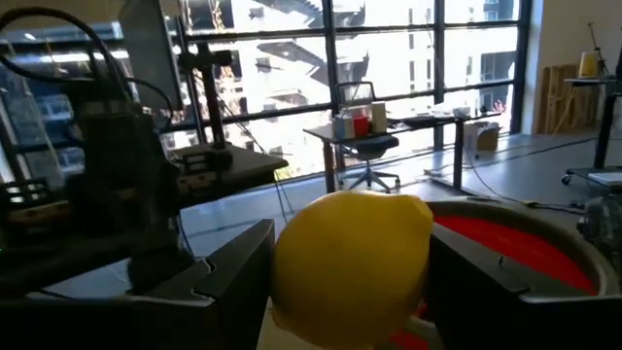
Prompt: how far the yellow fruit from gripper fingers
Reply in plain English.
Response: roughly 3.2 cm

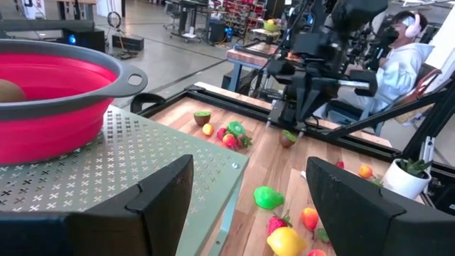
Prompt: how far the yellow lemon at (x=286, y=244) from gripper fingers
Reply in plain English.
Response: roughly 28.1 cm

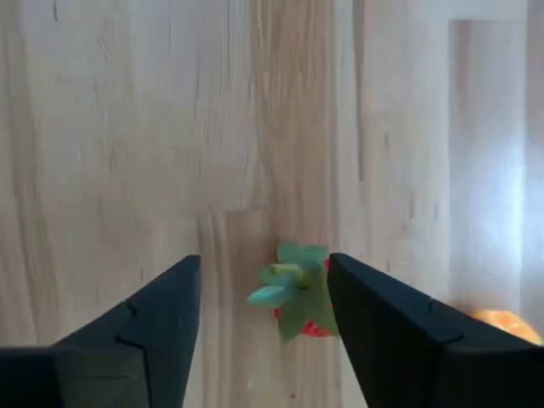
Prompt: how far the small round orange-yellow toy fruit from gripper fingers
Reply in plain English.
Response: roughly 13.3 cm

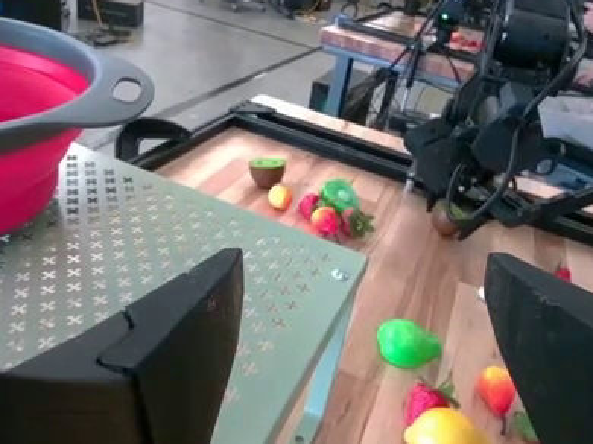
Prompt: how far the yellow lemon at (x=446, y=441) from gripper fingers
Reply in plain English.
Response: roughly 28.2 cm

